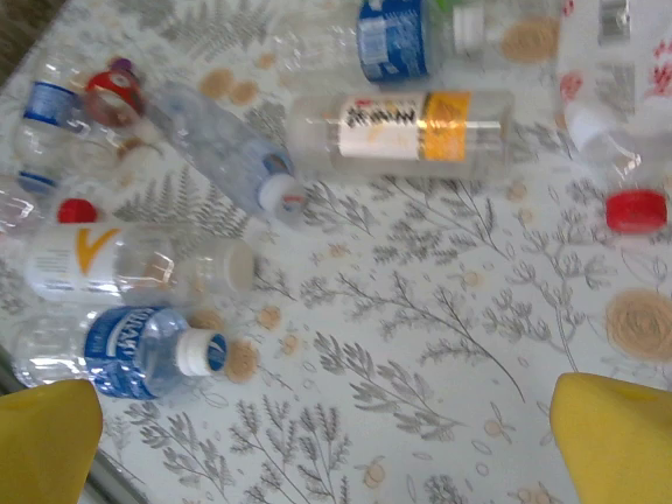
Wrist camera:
Would a rightward swipe starting at the blue-labelled bottle near (137, 351), as seen by the camera, head toward the red cap near (637, 211)?
yes
Treated as a south-up map, would the blue-labelled bottle near (137, 351) lie to the south of the red cap near (637, 211)?
no
Which way, left or right in the image, would the blue-labelled bottle near (137, 351) be shoved if the red cap near (637, 211) were pushed straight into it?
left
Ranking the objects by how close they appear to the image's bottom edge, closest first, does the blue-labelled bottle near (137, 351) rank above the red cap near (637, 211)?
yes
